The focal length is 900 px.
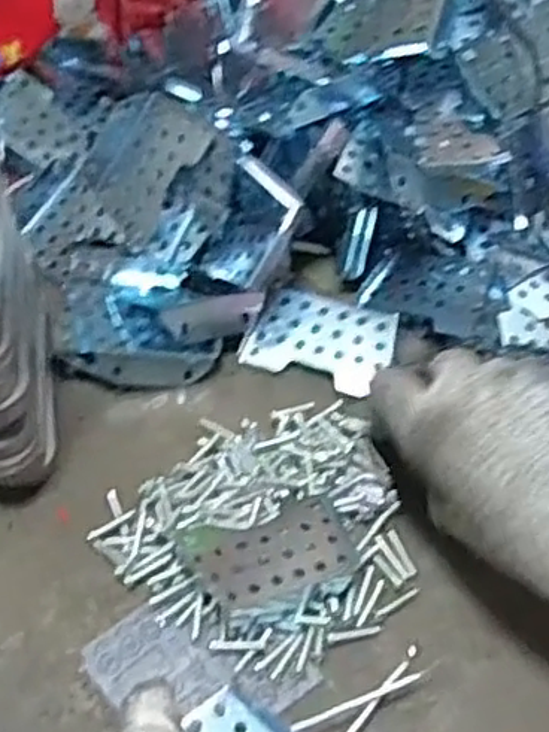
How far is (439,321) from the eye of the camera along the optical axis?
1.469 feet

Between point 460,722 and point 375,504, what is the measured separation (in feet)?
0.32

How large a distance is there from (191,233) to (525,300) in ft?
0.56

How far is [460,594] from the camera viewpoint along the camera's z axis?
14.85 inches

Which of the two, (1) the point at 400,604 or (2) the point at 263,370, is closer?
(1) the point at 400,604

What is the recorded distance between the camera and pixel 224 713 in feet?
1.04

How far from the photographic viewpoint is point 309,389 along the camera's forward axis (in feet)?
1.43

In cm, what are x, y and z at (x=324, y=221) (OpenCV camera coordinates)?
(2.6, -7.7, 49.0)

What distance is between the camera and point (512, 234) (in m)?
0.48

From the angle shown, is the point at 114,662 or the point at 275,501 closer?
the point at 114,662

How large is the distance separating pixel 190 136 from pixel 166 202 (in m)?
0.04

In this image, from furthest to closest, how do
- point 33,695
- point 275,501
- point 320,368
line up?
point 320,368, point 275,501, point 33,695

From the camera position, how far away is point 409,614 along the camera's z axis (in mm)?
366

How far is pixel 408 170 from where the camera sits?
45.1 centimetres

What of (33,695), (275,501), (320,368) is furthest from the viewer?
(320,368)

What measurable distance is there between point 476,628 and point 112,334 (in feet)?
0.71

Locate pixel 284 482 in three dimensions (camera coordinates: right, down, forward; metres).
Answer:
(0.004, 0.051, 0.392)

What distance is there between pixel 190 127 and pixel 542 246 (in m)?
0.19

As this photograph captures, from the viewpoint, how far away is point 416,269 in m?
0.47

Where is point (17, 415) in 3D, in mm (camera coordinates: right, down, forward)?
(-103, 20, 353)

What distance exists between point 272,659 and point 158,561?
62 mm

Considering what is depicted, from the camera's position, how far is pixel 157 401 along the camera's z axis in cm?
43.0

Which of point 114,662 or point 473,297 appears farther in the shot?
point 473,297
